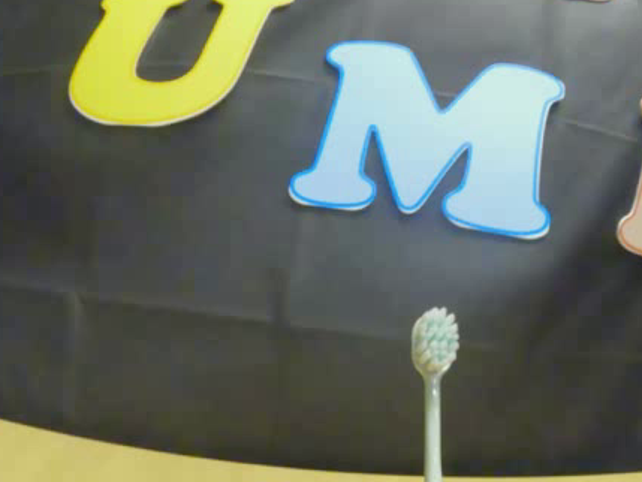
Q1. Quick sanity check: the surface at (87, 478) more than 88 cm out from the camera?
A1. No

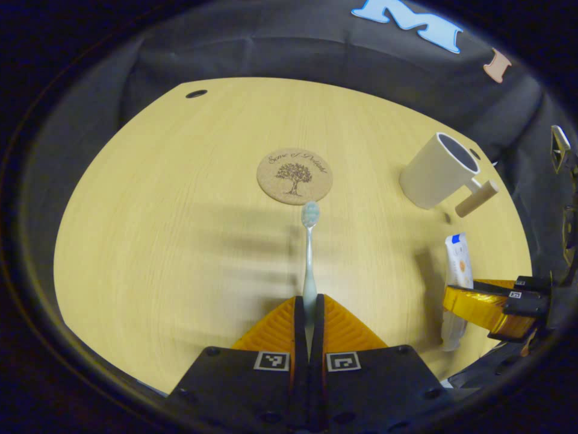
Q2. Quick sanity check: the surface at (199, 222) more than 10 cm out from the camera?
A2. Yes

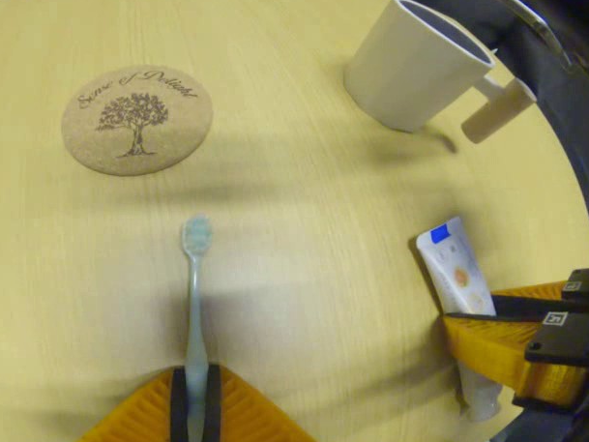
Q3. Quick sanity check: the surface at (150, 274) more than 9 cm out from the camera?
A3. Yes

